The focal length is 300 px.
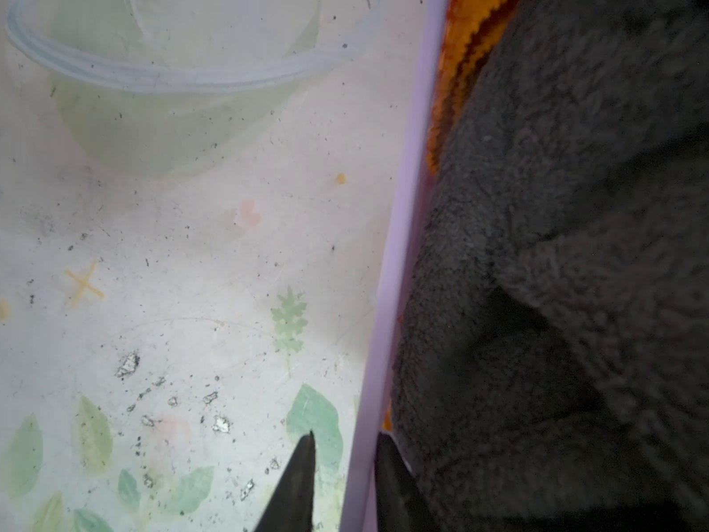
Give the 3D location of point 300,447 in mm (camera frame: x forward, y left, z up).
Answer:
(82, 16, -48)

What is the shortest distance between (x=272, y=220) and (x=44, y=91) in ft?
0.635

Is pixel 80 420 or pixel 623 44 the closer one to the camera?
pixel 623 44

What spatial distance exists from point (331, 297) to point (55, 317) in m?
0.183

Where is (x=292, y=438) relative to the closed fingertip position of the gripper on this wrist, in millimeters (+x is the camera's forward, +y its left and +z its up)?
(70, 31, -36)

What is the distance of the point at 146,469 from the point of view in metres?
0.168

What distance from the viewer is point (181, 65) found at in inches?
7.84

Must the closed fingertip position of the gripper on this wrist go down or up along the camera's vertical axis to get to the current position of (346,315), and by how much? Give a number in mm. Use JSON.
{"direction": "up", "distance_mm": 28}

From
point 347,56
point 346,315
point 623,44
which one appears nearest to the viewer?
point 623,44

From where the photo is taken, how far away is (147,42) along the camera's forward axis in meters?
0.204

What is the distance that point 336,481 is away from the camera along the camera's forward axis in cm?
15.7

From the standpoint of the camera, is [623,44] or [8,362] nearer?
[623,44]

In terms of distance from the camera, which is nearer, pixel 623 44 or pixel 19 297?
pixel 623 44

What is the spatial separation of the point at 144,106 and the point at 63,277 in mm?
118

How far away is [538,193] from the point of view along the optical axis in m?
0.086

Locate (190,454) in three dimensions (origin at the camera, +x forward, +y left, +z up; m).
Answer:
(0.166, 0.097, -0.104)

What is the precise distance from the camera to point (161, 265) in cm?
18.3

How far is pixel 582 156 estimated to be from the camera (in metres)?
0.080

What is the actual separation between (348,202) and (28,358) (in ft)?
0.753

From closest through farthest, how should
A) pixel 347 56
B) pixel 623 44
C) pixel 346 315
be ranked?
pixel 623 44, pixel 346 315, pixel 347 56

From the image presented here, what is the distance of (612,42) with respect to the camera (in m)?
0.075

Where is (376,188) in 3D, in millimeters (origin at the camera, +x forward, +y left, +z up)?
(176, -12, 41)

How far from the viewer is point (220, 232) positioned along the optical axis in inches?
7.15

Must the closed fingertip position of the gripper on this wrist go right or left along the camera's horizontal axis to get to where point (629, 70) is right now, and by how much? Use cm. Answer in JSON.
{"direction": "right", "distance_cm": 6.8}

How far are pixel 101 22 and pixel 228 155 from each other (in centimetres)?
13.7

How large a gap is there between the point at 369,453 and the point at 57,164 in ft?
0.866

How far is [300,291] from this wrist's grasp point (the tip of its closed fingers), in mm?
94
